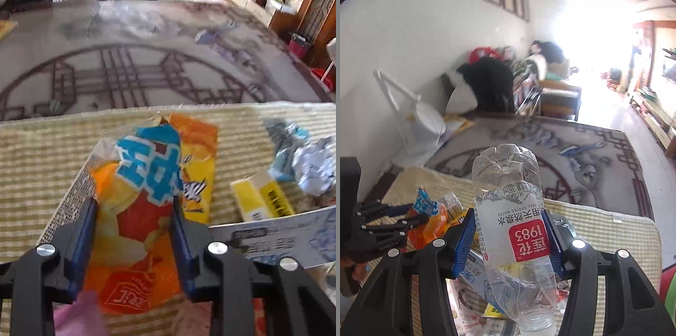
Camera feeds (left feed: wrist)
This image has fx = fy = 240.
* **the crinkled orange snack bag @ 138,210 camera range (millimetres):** 111
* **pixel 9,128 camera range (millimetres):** 246
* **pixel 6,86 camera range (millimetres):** 281
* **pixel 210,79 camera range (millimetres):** 373
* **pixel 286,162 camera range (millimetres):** 245
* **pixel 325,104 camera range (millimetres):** 425
